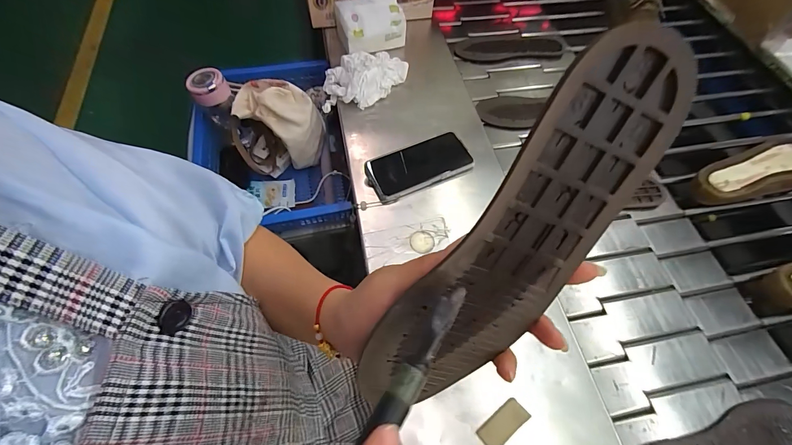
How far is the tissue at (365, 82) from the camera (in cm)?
64.4
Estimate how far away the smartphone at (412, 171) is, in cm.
56.3
